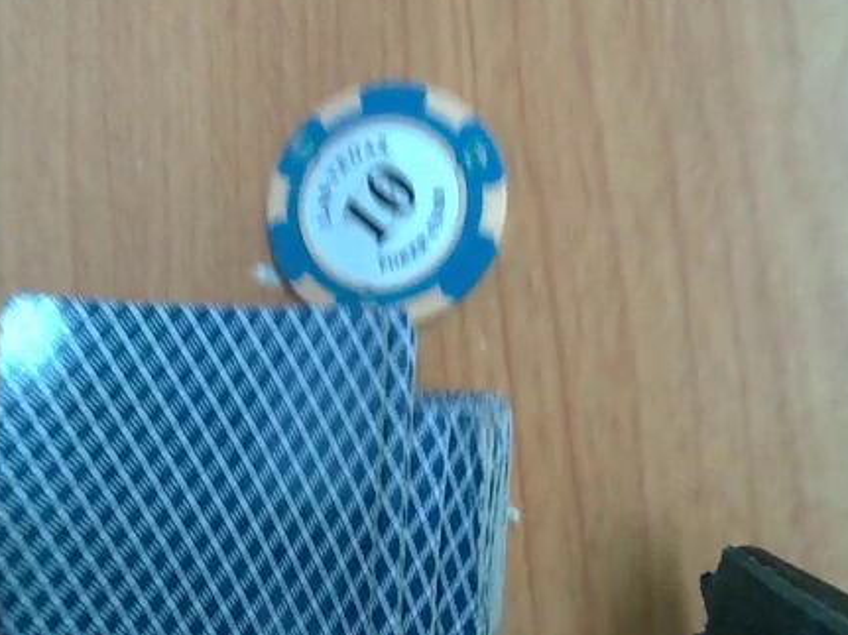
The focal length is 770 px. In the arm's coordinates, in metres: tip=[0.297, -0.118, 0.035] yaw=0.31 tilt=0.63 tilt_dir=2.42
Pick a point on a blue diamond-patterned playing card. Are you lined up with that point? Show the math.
Blue diamond-patterned playing card: pixel (199, 461)
Where the gripper would land, going straight down: (340, 602)
Error right in the picture ≈ -0.018 m
Error up in the picture ≈ 0.017 m
Picture right, in the arm's axes = (cos(yaw), sin(yaw)) = (cos(0.31), sin(0.31)) = (0.952, 0.305)
Picture up, in the arm's axes = (-sin(yaw), cos(yaw)) = (-0.305, 0.952)
Move = error right × picture right + error up × picture up = -0.018 × (0.952, 0.305) + 0.017 × (-0.305, 0.952) = (-0.022, 0.011) m
Goal = tip + move = (0.297, -0.118) + (-0.022, 0.011) = (0.275, -0.107) m
Length of the move = √((-0.022)² + 0.011²) = 0.025 m
Lined up (within 0.02 m)? 0.025 ≥ 0.02, so no
